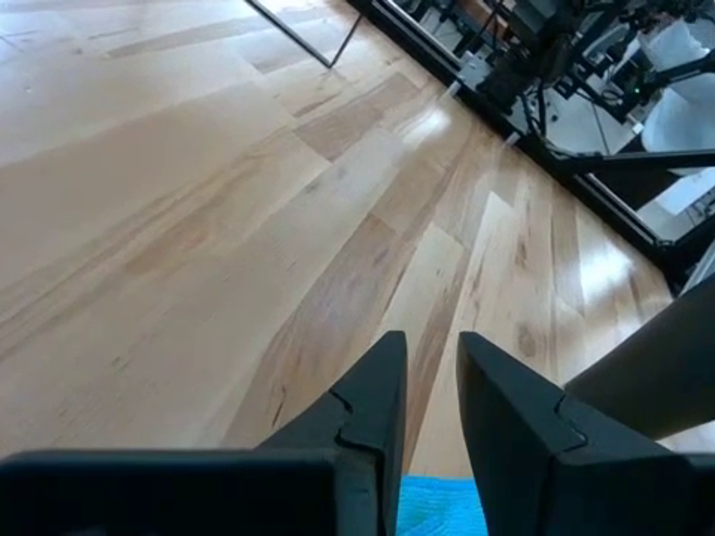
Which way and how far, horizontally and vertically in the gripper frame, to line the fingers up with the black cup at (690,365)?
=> To center the black cup at (690,365) on the tool axis, the gripper moves 16 cm right and 9 cm down.
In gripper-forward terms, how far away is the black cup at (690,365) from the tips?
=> For the fingertips to be even with the black cup at (690,365), the arm must advance 15 cm.
